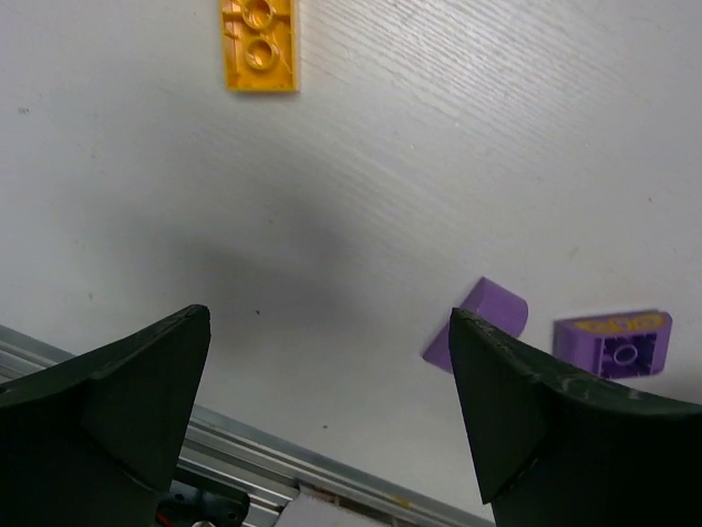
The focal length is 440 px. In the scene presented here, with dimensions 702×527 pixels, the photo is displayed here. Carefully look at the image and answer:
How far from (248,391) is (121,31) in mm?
213

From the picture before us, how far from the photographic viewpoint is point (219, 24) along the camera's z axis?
20.3 centimetres

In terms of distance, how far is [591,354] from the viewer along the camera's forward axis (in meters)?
0.252

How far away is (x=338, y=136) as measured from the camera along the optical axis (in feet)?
0.732

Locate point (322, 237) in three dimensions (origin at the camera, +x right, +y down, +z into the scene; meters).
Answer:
(-0.016, -0.014, 0.243)

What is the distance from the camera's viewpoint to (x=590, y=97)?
21.8 cm

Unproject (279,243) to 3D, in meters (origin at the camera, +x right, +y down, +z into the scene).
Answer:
(-0.040, -0.011, 0.244)

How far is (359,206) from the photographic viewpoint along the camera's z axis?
23.7 centimetres

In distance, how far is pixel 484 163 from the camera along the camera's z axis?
0.752 feet

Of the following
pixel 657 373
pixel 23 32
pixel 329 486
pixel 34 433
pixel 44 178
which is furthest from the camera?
pixel 329 486

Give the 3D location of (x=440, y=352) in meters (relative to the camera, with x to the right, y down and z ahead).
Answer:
(0.053, 0.053, 0.259)

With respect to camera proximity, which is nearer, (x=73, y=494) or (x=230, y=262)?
(x=73, y=494)

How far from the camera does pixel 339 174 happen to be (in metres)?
0.230

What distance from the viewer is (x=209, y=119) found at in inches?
8.62

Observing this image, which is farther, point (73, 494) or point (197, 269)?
point (197, 269)

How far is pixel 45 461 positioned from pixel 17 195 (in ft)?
0.730

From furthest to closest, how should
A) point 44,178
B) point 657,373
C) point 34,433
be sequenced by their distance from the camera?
point 657,373, point 44,178, point 34,433

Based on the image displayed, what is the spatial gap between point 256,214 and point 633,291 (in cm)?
22.5

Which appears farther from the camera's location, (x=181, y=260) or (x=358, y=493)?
(x=358, y=493)

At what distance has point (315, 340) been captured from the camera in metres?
0.267

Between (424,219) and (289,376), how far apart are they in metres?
0.130

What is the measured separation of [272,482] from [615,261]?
0.269 meters
